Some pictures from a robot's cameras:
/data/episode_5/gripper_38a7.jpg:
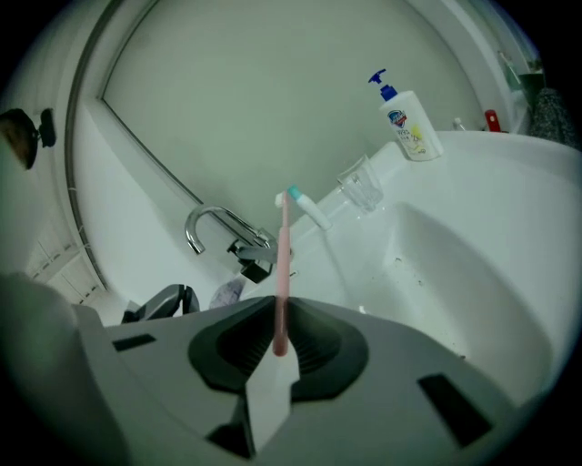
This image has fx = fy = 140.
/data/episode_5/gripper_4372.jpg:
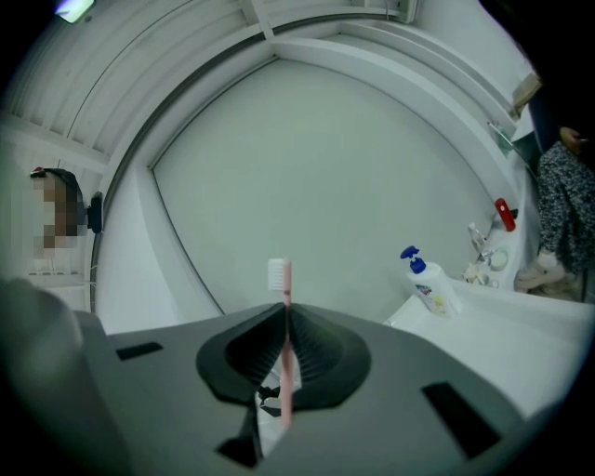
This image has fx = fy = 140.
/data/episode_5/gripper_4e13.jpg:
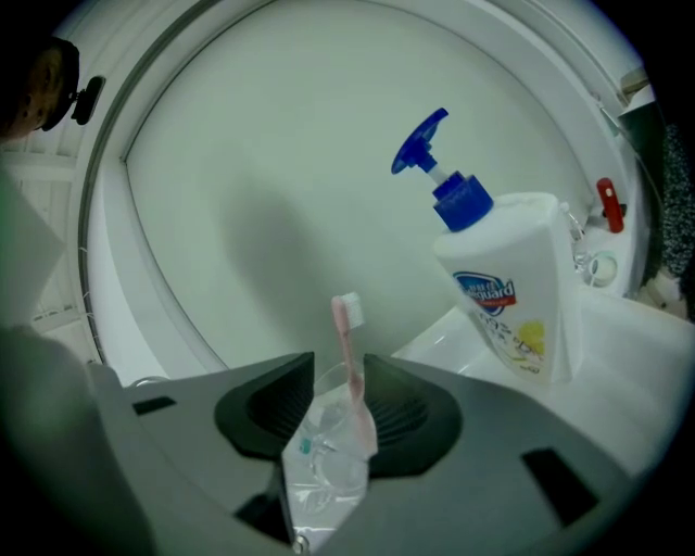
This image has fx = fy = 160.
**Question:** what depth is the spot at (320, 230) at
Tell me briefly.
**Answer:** Depth: 0.335 metres.

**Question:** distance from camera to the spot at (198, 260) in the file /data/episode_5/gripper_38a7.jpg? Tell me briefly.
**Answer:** Close to 0.546 metres.

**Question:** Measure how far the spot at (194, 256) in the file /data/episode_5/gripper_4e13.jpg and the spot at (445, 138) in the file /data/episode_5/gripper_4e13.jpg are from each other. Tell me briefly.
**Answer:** Around 0.707 metres.

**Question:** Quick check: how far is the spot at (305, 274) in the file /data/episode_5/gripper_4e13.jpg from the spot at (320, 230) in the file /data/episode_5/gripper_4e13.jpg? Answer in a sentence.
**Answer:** That's roughly 0.100 metres.

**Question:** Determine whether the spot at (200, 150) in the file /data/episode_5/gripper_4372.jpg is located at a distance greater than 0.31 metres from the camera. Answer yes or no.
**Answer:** yes

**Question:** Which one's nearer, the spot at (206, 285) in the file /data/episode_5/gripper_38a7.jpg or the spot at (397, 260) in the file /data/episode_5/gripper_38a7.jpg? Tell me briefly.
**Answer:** The spot at (397, 260) in the file /data/episode_5/gripper_38a7.jpg, I think.

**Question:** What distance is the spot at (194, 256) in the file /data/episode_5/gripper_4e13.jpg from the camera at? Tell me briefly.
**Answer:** Approximately 0.378 metres.

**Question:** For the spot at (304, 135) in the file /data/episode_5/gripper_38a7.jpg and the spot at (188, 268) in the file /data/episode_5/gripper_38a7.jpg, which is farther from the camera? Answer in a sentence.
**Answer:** That's the spot at (188, 268) in the file /data/episode_5/gripper_38a7.jpg.

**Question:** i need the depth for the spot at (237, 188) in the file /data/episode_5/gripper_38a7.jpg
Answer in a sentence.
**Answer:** I'd say 0.567 metres.

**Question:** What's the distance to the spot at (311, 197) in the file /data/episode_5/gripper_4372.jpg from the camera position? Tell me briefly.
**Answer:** Somewhere near 0.574 metres.

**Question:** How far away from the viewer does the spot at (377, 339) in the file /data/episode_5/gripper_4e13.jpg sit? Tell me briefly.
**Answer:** Looks like 0.362 metres.

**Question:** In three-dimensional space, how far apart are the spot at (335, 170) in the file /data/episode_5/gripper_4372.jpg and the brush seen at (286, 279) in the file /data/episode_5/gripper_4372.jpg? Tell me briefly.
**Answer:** Somewhere around 0.592 metres.

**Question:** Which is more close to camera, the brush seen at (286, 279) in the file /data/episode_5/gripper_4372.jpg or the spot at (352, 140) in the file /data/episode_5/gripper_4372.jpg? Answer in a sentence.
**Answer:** The brush seen at (286, 279) in the file /data/episode_5/gripper_4372.jpg is in front.

